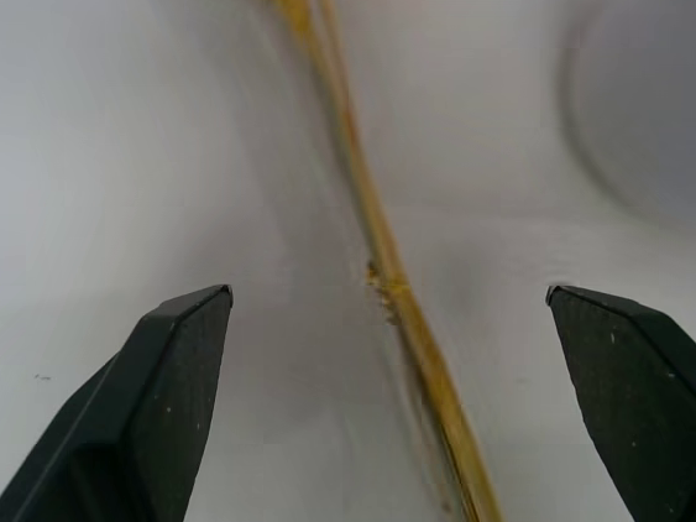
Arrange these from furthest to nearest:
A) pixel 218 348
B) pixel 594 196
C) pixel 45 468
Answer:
pixel 594 196 → pixel 218 348 → pixel 45 468

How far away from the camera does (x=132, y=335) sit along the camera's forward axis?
7.1cm

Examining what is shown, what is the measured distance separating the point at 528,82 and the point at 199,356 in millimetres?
130

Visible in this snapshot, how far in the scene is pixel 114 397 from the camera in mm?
62

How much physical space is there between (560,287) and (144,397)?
0.271 ft

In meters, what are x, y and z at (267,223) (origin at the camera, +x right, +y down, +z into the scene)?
(-0.020, -0.009, 0.122)

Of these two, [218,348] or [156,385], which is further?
[218,348]

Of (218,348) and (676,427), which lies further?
(218,348)

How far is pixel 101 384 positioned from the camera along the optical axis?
2.50 inches

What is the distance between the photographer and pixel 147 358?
0.067 metres

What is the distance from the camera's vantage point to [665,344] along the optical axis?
0.230 feet

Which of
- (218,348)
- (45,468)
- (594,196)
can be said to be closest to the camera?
(45,468)

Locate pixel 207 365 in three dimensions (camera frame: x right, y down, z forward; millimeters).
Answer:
(-25, 19, 87)

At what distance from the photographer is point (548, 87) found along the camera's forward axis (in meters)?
0.153

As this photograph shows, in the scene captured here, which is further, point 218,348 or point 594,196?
point 594,196

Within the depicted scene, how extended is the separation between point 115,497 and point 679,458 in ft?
0.244

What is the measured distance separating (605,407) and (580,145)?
9.3 centimetres

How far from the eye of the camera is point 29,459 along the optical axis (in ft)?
0.188

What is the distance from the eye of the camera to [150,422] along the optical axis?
6.3cm

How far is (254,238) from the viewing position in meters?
0.121

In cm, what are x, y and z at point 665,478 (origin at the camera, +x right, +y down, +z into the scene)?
(4.5, 3.1, 6.8)
